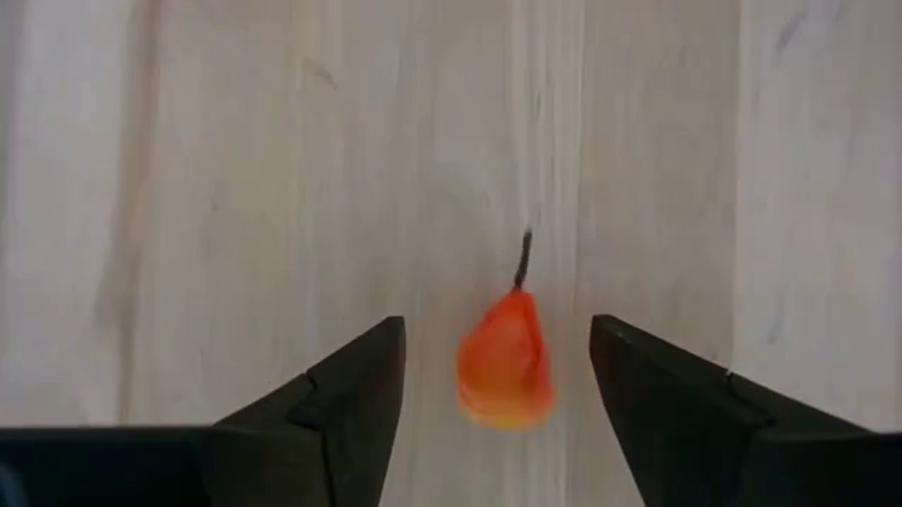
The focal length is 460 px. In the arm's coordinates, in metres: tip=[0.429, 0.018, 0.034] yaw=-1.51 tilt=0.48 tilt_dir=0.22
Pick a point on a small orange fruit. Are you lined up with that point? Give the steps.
Small orange fruit: pixel (503, 362)
Going straight down, the gripper lands at: (496, 329)
Gap right in the image ≈ 0.003 m
Gap up in the image ≈ -0.008 m
Image right, in the arm's axes = (cos(yaw), sin(yaw)) = (cos(-1.51), sin(-1.51)) = (0.061, -0.998)
Image up, in the arm's axes = (-sin(yaw), cos(yaw)) = (0.998, 0.061)
Move = gap right * image right + gap up * image up = 0.003 * (0.061, -0.998) + (-0.008) * (0.998, 0.061) = (-0.008, -0.003) m
Goal = tip + move = (0.429, 0.018) + (-0.008, -0.003) = (0.421, 0.015) m
Length of the move = sqrt((-0.008)^2 + (-0.003)^2) = 0.009 m
Lined up (within 0.02 m)? 0.009 < 0.02, so yes
